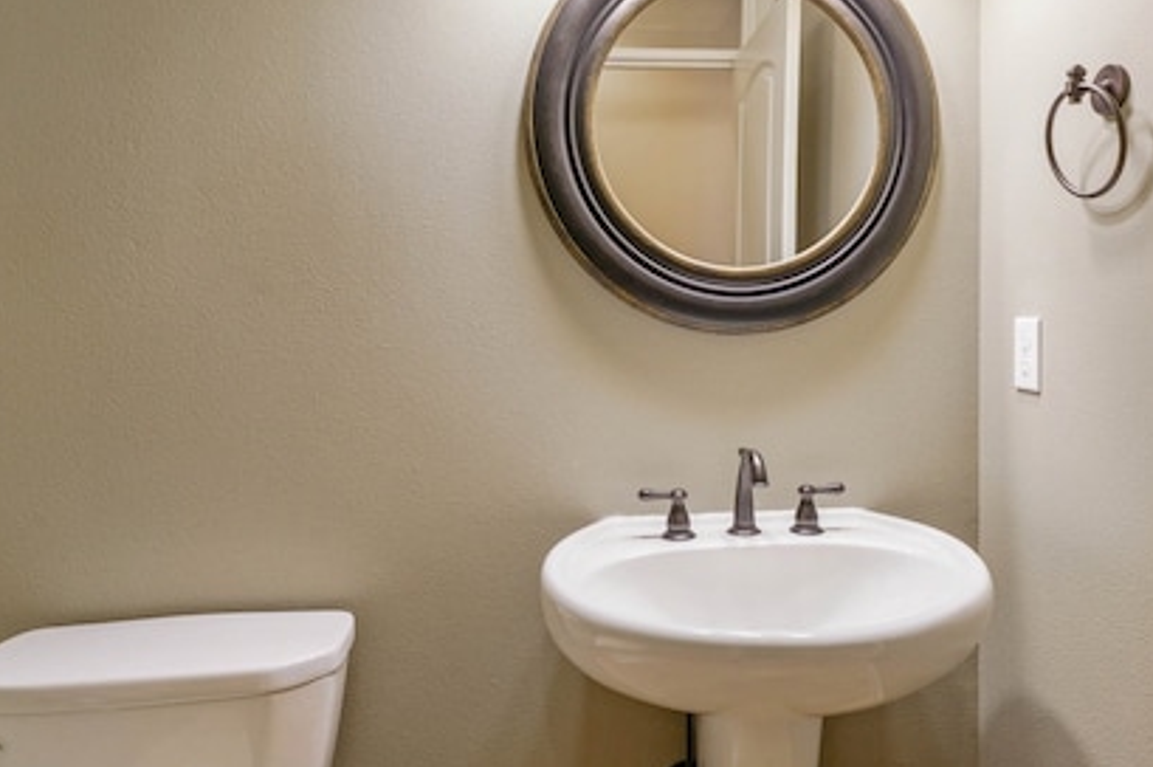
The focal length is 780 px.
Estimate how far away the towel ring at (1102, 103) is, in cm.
104.2
